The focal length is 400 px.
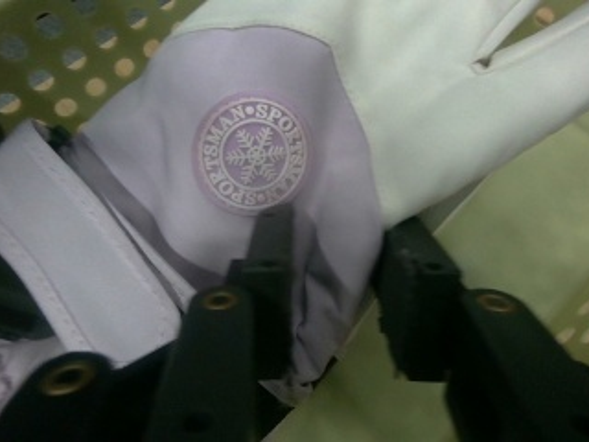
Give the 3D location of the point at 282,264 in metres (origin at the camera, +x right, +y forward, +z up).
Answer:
(-0.002, 0.075, -0.008)

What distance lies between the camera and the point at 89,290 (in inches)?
3.22

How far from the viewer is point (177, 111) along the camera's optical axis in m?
0.09

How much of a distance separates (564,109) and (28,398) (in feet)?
0.38

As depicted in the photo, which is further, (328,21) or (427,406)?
(427,406)

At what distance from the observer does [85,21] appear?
150 mm

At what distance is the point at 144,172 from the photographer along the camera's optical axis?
0.09 meters

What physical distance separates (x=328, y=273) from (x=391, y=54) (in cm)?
5.3

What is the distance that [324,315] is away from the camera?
90 millimetres

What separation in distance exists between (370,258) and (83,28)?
142 mm

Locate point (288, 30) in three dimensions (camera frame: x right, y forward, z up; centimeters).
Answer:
(-0.1, 8.7, 4.2)

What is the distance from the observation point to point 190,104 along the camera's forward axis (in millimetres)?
89

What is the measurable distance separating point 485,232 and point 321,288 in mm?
110

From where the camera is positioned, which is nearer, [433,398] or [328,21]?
[328,21]

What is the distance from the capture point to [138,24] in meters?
0.17

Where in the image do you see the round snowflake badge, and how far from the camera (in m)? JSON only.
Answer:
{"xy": [254, 155], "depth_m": 0.091}

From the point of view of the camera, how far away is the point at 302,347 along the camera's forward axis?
89mm

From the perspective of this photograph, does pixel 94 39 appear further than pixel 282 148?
Yes
